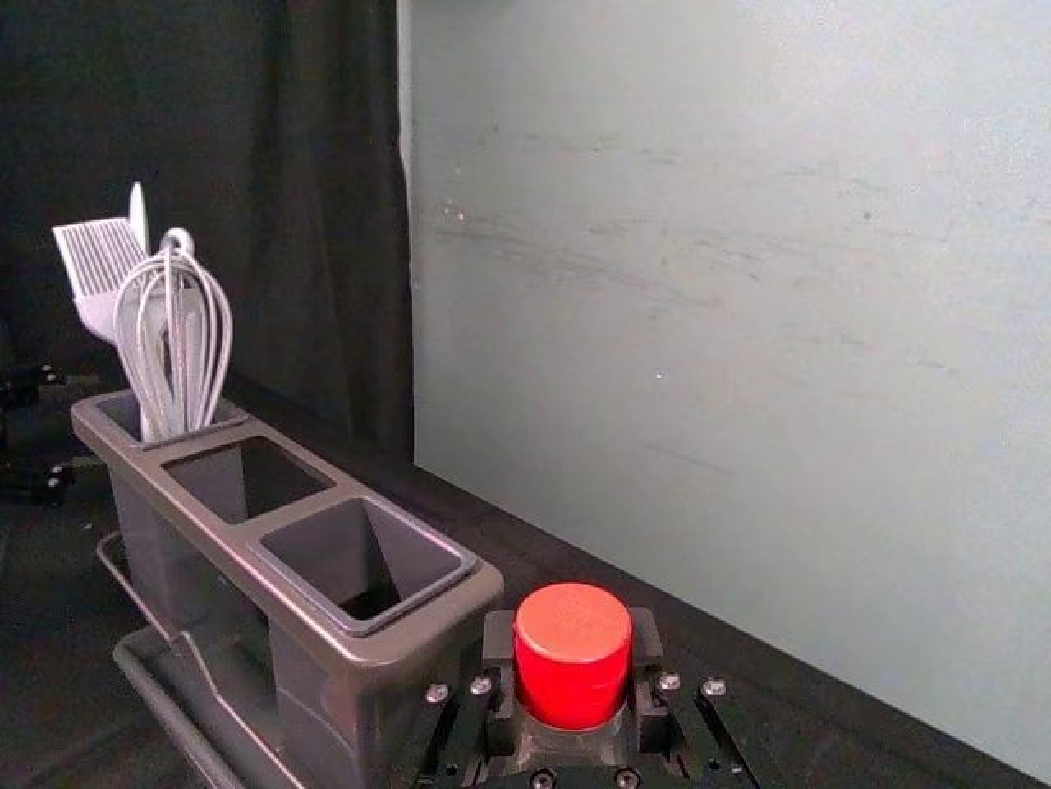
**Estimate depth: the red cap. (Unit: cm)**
Looking through the camera, the red cap is about 14.1 cm away.

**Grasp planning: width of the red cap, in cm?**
The true width of the red cap is 2.4 cm.

